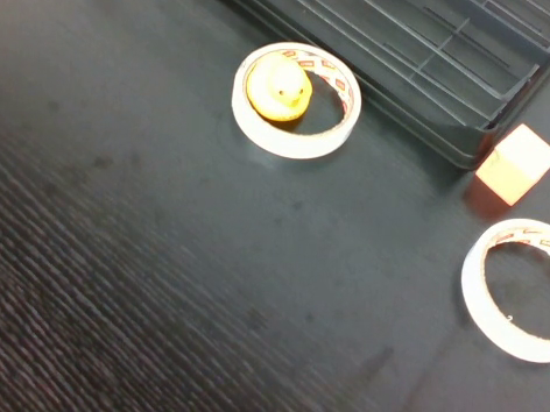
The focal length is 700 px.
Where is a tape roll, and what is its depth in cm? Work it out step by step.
Position in the image: (290, 144)
Edge pixels: (237, 71), (352, 129)
Size in the image = √((352 - 237)² + (129 - 71)²) = 129 px
Physical size ≈ 9.2 cm
Distance from the camera = focal length × physical size / size in the image = 700 × 9.2 / 129 = 49.9 cm
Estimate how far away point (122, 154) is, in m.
0.464
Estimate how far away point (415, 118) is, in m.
0.528
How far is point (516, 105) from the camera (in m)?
0.535
